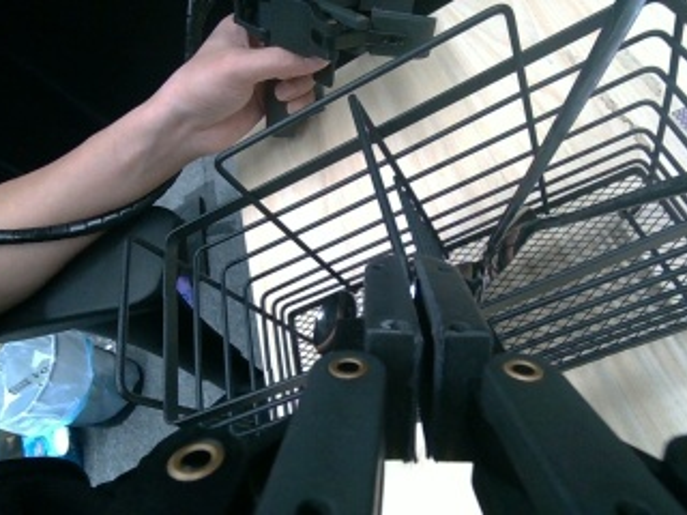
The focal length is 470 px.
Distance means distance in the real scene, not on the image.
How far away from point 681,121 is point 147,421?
1147mm

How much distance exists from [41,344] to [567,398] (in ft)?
4.142

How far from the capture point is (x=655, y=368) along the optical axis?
0.208 m

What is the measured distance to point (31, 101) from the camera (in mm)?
1045

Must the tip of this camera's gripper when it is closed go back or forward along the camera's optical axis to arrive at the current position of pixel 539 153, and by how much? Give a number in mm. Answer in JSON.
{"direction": "forward", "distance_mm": 64}

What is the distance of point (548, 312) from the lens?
9.36 inches

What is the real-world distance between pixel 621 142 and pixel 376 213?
0.152 metres

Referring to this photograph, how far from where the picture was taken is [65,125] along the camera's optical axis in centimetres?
111.2

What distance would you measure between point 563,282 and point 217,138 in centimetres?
28.9

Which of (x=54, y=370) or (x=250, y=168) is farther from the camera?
(x=54, y=370)

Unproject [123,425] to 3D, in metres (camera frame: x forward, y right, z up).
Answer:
(1.109, -0.516, -0.396)

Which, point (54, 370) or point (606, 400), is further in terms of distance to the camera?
point (54, 370)

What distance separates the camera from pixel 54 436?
42.61 inches

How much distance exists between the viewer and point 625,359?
0.215 metres

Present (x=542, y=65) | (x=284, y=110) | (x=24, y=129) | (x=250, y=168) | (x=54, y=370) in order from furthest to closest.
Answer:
(x=24, y=129)
(x=54, y=370)
(x=250, y=168)
(x=284, y=110)
(x=542, y=65)

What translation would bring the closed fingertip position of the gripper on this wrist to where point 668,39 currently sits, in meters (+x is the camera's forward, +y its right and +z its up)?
(0.040, 0.097, 0.080)

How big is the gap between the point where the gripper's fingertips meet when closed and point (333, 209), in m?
0.228

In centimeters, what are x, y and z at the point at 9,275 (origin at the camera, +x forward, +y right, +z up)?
(35.4, -24.8, -1.4)

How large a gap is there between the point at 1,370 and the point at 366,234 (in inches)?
43.75

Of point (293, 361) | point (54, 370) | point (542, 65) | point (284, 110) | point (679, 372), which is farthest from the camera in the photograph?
point (54, 370)

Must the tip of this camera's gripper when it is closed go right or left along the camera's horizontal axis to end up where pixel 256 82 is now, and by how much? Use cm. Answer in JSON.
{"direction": "left", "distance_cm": 7.0}

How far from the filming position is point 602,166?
0.258m

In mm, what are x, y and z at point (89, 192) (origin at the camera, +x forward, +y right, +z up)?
(341, -183, 47)

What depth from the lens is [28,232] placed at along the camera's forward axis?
0.339 m

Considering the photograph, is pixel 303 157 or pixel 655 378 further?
pixel 303 157

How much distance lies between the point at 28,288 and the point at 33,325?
29mm

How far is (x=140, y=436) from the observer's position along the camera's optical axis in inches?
42.37
